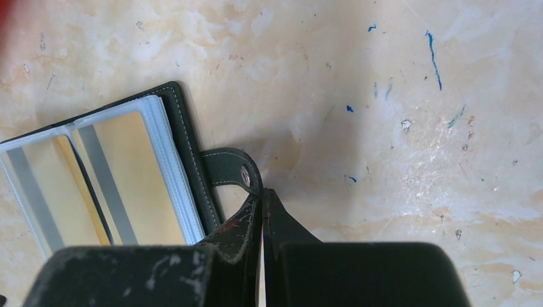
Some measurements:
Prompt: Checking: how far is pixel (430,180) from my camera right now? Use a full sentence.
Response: Pixel (430,180) lies at roughly 12.6 centimeters from the camera.

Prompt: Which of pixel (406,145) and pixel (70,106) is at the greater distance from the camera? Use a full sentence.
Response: For pixel (406,145) versus pixel (70,106), the deeper object is pixel (70,106).

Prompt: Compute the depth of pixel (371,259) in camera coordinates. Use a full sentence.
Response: The depth of pixel (371,259) is 3.2 centimeters.

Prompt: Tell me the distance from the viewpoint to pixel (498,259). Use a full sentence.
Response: The depth of pixel (498,259) is 12.5 centimeters.

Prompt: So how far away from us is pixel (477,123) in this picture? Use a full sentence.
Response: The depth of pixel (477,123) is 11.5 centimeters.

